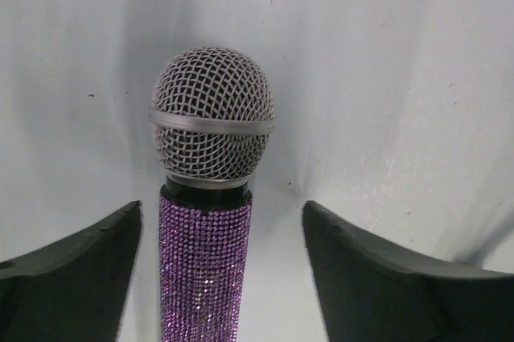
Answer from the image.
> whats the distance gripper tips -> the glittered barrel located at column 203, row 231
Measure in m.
About 0.03 m.
